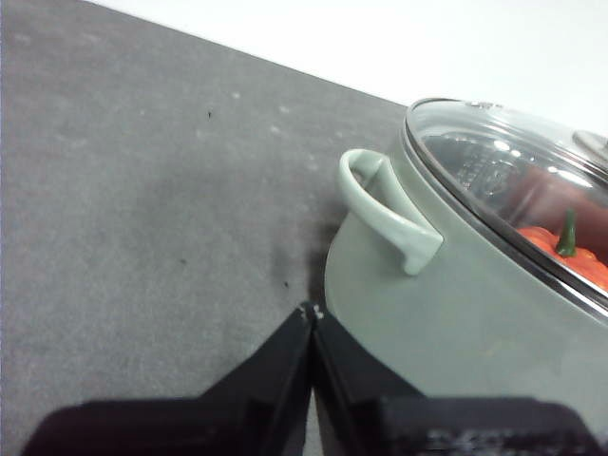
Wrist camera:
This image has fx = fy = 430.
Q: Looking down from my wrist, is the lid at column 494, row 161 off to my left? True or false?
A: False.
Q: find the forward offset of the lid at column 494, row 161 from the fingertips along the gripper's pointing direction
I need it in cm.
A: ~20.8 centimetres.
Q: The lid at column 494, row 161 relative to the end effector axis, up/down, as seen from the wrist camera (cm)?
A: 0.5 centimetres up.
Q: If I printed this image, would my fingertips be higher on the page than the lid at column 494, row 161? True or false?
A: False.
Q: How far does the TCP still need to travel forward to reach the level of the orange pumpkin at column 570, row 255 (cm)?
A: ~12.5 centimetres.
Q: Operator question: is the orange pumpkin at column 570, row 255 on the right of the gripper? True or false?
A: True.
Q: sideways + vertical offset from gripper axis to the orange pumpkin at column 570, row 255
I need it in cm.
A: 15.6 centimetres right; 3.5 centimetres down.
